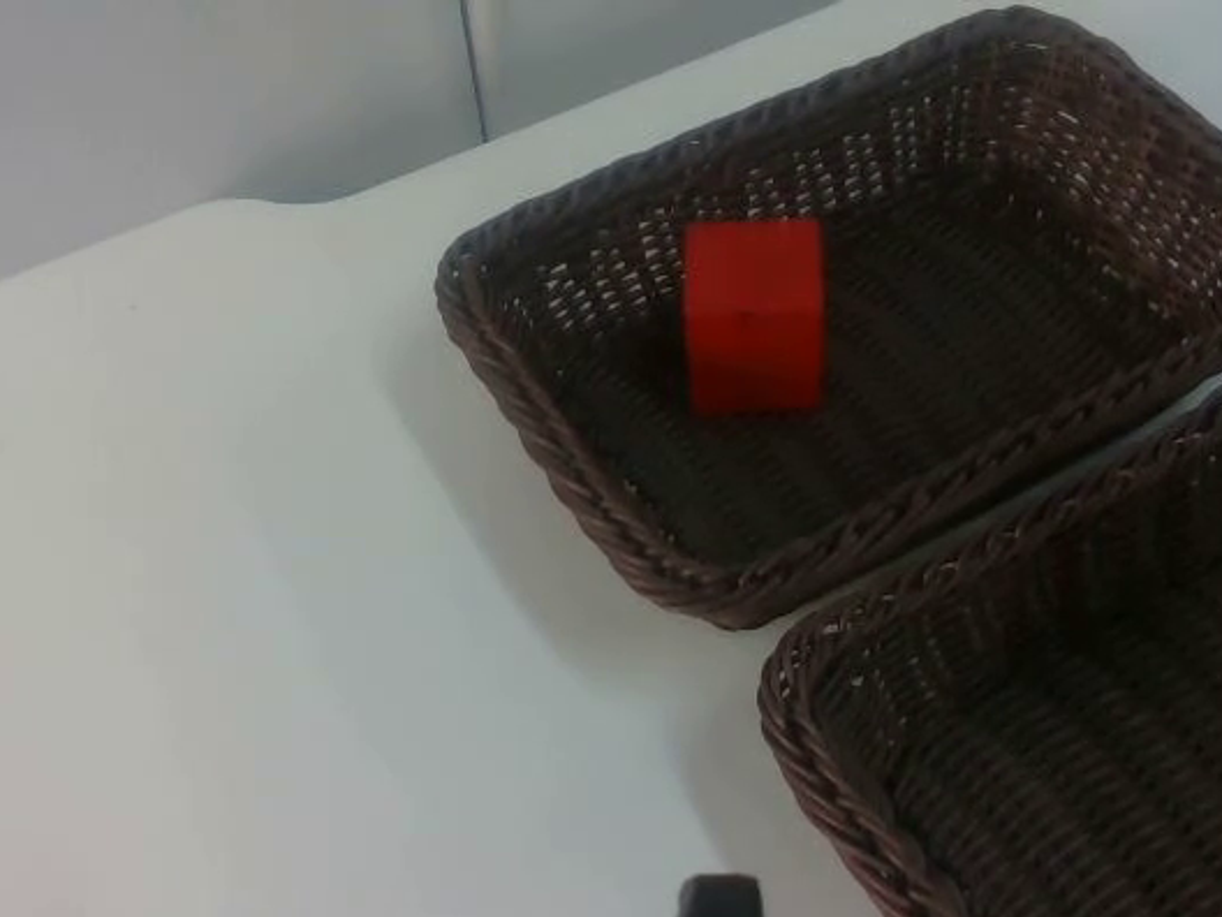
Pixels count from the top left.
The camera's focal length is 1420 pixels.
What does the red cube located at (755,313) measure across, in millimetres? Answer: 48 millimetres
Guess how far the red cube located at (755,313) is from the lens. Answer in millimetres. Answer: 492 millimetres
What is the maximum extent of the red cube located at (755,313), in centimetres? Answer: 6.8 centimetres
